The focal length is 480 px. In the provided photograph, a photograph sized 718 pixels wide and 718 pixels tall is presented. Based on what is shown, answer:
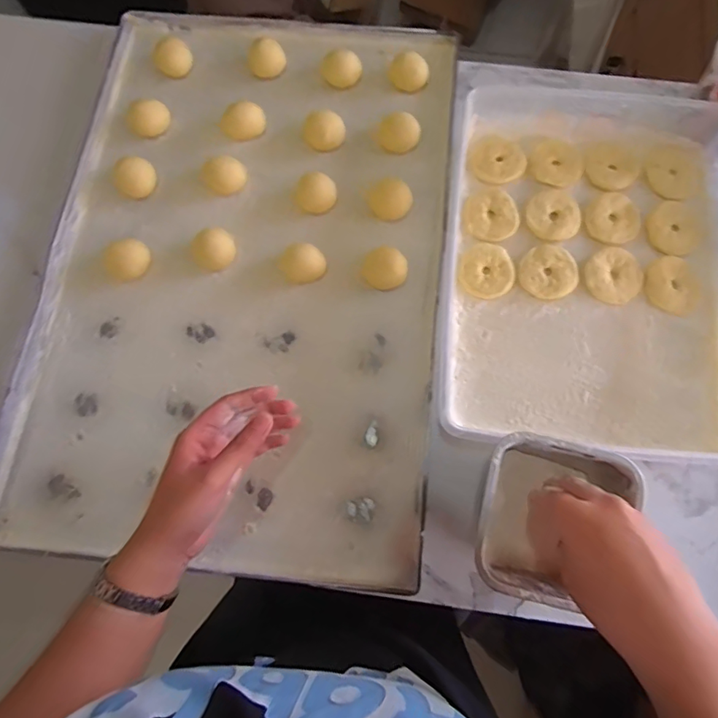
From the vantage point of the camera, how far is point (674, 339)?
0.464m

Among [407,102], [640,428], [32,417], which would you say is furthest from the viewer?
[407,102]

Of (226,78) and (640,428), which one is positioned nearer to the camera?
(640,428)

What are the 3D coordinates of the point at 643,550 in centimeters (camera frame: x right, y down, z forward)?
(16.3, 11.0, 26.8)

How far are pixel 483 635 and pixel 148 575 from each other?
0.987 m

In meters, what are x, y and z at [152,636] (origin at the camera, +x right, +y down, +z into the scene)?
(-0.146, 0.197, 0.364)

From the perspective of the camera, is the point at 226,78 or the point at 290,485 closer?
the point at 290,485

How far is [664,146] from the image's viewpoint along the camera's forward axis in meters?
0.510

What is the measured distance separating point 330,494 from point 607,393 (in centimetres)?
28.7

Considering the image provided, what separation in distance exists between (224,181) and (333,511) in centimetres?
36.8

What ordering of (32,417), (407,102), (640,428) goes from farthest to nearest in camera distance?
1. (407,102)
2. (32,417)
3. (640,428)

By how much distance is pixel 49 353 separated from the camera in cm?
52.1

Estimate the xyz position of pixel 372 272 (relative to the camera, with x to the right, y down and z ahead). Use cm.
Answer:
(1.6, -9.0, 49.9)

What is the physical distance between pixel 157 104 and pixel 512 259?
1.404 feet

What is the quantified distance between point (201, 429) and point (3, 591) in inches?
53.15

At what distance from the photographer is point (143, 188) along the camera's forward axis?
54.1 cm

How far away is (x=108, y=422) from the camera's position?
0.499m

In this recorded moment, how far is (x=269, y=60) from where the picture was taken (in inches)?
22.27

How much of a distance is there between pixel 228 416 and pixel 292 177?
0.954ft

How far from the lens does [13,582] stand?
53.11 inches

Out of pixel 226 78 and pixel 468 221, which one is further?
pixel 226 78

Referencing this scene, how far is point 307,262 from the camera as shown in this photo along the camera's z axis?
50.5 centimetres

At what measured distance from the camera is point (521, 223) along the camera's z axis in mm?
499
